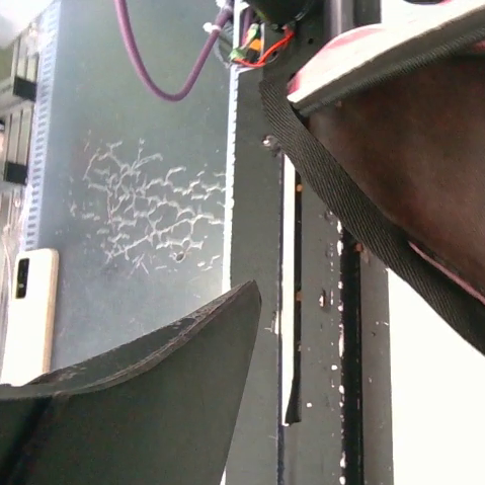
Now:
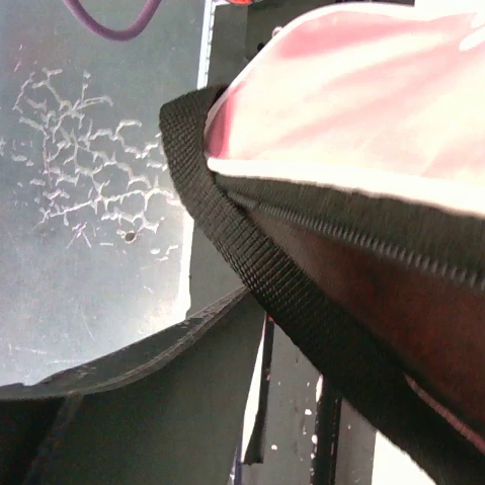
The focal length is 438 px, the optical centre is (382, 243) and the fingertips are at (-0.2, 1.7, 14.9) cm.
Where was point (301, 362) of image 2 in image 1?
[325, 327]
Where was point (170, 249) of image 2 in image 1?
[213, 259]
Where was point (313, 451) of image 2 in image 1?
[341, 399]
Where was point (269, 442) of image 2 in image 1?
[305, 402]
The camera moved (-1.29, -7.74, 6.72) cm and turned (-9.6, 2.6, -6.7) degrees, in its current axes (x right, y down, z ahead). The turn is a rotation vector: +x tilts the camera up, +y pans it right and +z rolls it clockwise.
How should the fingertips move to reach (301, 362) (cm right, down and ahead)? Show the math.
Match in image 1: (325, 327)
Lens distortion: small
Corrected for the turn = (325, 327) rotated by (9.6, -2.6, 6.7) degrees = (301, 245)
Disparity in y = 245 - 362 = -117 px
Pixels from centre = 245 - 243 = 2 px
Depth = (focal length · move down - pixels from centre · move ahead) / disparity = (438 · (-7.74) - 2 · 6.72) / (-117) = (-3390.12 - 13.44) / (-117) = -3403.56 / (-117) = 29.1 cm
Right of the camera = (x - centre x) · depth / focal length = (301 - 382) · 29.1 / 438 = -5.4 cm
Down from the camera = (y - centre y) · depth / focal length = (362 - 243) · 29.1 / 438 = 7.9 cm
Offset = (right, down, depth) - fingertips = (-5.4, 7.9, 29.1) - (-0.2, 1.7, 14.9) = (-5.2, 6.2, 14.2) cm
Between the fingers? no
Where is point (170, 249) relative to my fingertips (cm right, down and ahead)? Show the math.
Match in image 1: (213, 259)
Lens distortion: small
Corrected for the turn = (213, 259) rotated by (9.6, -2.6, 6.7) degrees = (191, 163)
Disparity in y = 163 - 249 = -86 px
Pixels from centre = 163 - 243 = -80 px
Depth = (focal length · move down - pixels from centre · move ahead) / disparity = (438 · (-7.74) - (-80) · 6.72) / (-86) = (-3390.12 - (-537.6)) / (-86) = -2852.52 / (-86) = 33.2 cm
Right of the camera = (x - centre x) · depth / focal length = (170 - 382) · 33.2 / 438 = -16.1 cm
Down from the camera = (y - centre y) · depth / focal length = (249 - 243) · 33.2 / 438 = 0.5 cm
Offset = (right, down, depth) - fingertips = (-16.1, 0.5, 33.2) - (-0.2, 1.7, 14.9) = (-15.9, -1.2, 18.3) cm
Between the fingers? no
